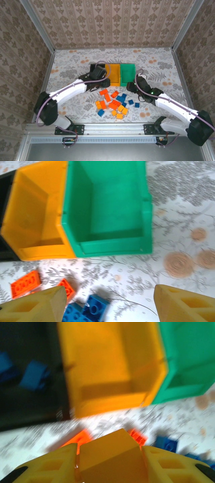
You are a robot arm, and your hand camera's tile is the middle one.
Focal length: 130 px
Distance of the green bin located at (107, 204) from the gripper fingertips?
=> Roughly 19.8 cm.
